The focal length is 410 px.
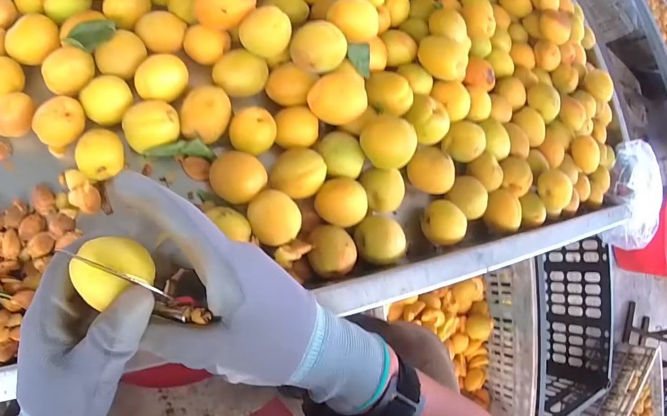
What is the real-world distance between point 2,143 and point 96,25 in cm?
13.2

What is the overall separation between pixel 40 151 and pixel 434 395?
14.99 inches

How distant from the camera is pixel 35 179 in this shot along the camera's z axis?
0.921ft

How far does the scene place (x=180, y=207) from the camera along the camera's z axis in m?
0.192

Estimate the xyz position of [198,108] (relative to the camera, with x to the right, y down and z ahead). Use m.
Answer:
(-0.103, -0.082, 0.303)

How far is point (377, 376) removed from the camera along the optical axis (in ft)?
0.740

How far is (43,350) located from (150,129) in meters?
0.188

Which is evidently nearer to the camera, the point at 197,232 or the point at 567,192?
the point at 197,232

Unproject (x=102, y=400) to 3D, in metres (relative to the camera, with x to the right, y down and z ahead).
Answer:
(-0.118, 0.098, 0.167)

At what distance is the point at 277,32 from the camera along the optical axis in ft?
1.003

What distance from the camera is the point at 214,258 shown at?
0.634ft

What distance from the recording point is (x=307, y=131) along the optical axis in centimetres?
34.5

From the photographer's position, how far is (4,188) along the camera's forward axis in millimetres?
269

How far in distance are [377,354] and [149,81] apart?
10.50 inches

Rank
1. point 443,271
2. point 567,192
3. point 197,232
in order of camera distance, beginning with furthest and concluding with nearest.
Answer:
point 567,192, point 443,271, point 197,232

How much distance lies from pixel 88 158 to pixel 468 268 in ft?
1.137

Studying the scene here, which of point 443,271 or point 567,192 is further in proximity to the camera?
point 567,192

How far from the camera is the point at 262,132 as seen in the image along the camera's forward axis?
31.8 cm

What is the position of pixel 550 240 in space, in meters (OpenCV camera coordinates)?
(0.270, 0.025, 0.447)

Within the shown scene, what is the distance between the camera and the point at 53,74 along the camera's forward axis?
0.261 metres

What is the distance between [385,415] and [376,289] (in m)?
0.116

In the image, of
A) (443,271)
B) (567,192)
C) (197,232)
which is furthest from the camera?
(567,192)
